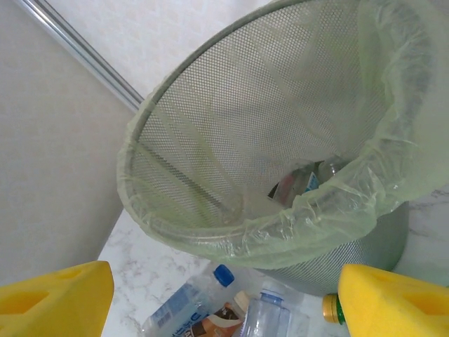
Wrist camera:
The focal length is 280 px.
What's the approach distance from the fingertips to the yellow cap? Estimated 157 millimetres.
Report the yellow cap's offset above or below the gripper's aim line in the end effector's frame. Shift 209 millimetres down to line up.
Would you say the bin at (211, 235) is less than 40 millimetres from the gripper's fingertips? No.
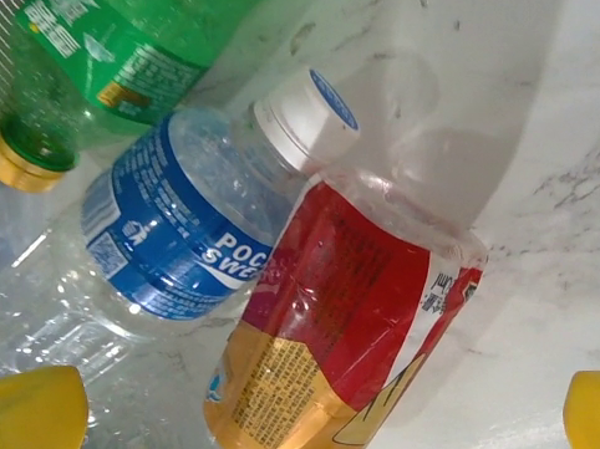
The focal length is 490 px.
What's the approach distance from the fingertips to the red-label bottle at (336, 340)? Estimated 36 millimetres.
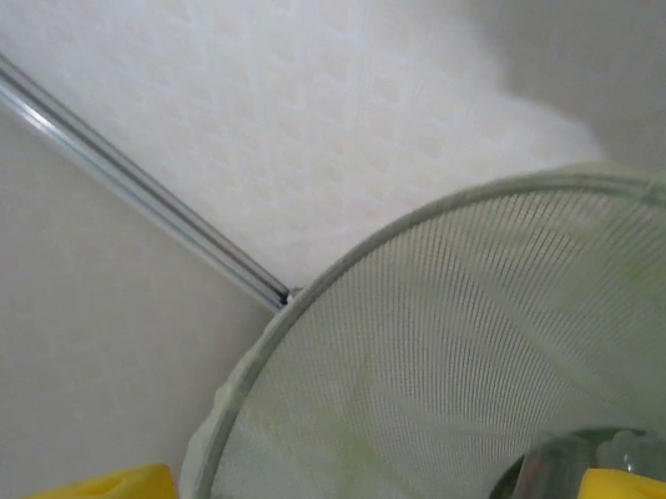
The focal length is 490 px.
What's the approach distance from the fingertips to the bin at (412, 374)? Estimated 202 millimetres.
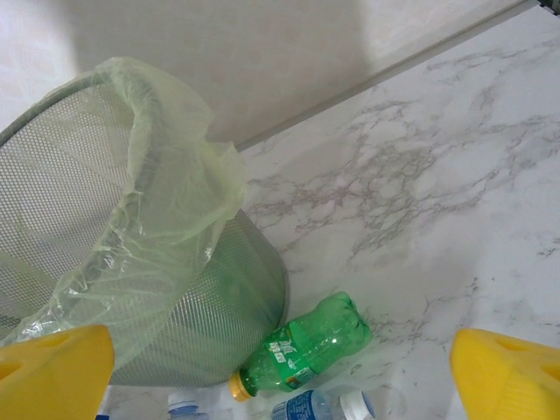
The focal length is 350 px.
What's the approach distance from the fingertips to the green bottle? Estimated 185 millimetres.
